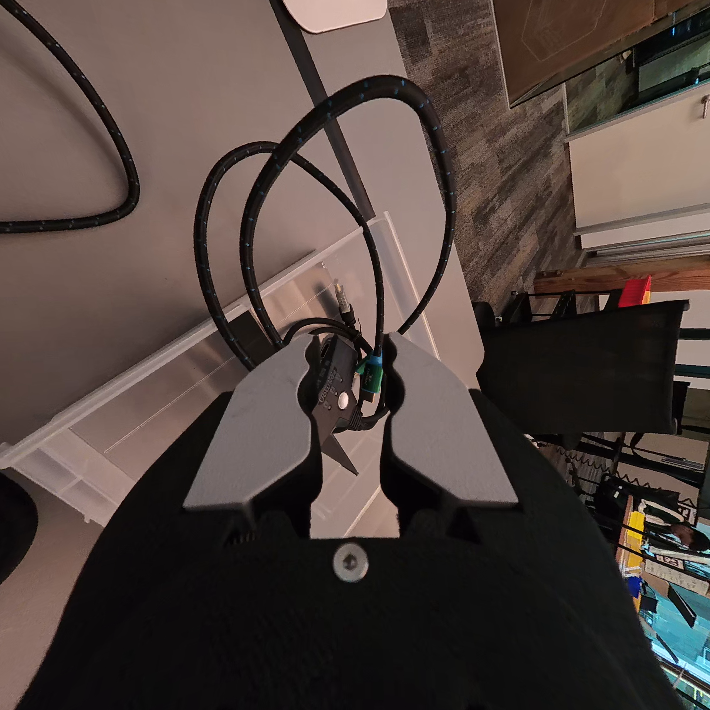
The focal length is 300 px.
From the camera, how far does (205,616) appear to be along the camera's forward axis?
0.145 feet

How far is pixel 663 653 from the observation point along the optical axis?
3.982 m

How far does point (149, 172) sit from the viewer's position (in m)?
0.227

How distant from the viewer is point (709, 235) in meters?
3.057

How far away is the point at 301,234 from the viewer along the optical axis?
1.044 ft

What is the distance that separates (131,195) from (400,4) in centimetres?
186.0

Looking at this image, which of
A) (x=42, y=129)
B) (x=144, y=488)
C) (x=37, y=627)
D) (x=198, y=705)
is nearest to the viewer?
(x=198, y=705)

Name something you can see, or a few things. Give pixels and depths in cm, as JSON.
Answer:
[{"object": "black switch", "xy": [332, 384], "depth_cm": 24.3}]

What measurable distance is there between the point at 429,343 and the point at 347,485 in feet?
0.553

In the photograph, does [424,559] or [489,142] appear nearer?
[424,559]

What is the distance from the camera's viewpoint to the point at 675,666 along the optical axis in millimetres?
3918

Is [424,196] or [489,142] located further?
[489,142]

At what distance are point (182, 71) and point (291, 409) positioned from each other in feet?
0.996

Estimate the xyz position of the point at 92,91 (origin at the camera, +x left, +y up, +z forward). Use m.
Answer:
(0.163, 0.164, 0.186)

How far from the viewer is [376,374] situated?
267 mm

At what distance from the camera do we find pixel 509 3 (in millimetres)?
1761

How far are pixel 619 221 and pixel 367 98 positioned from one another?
4.264 metres

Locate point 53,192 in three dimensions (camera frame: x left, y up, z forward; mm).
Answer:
(197, 106, 195)
